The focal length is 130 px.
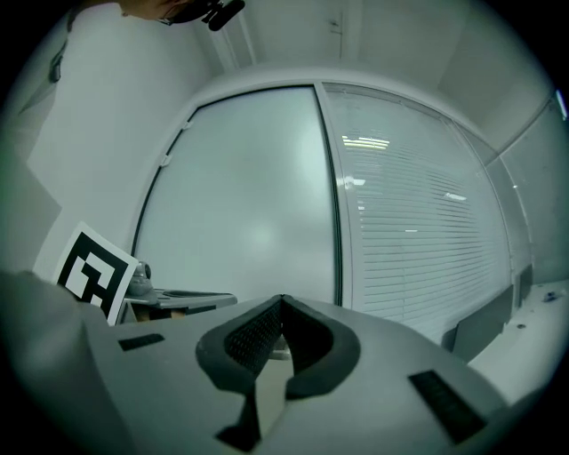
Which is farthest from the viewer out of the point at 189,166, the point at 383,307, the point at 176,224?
the point at 189,166

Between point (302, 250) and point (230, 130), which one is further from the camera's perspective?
point (230, 130)

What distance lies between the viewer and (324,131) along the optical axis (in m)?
0.491

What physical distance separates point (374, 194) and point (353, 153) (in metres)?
0.178

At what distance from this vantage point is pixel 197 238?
1.393 feet

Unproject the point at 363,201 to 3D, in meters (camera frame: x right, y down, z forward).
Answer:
(0.240, -0.081, 0.372)

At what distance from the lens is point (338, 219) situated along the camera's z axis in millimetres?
374

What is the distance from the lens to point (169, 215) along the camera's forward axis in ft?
1.553

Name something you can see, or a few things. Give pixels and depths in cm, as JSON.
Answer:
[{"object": "door", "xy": [250, 205], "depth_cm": 43.4}]

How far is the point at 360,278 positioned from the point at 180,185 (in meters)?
0.774

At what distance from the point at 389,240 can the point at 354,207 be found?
0.144m

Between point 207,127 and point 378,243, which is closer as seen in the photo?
point 378,243

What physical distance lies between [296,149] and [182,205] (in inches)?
20.27

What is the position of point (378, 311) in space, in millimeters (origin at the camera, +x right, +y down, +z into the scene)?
(252, 225, 284)

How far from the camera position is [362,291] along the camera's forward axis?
301 mm

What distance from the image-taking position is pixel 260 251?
15.23 inches

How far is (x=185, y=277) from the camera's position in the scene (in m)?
0.389

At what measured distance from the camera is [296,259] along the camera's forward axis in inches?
14.52
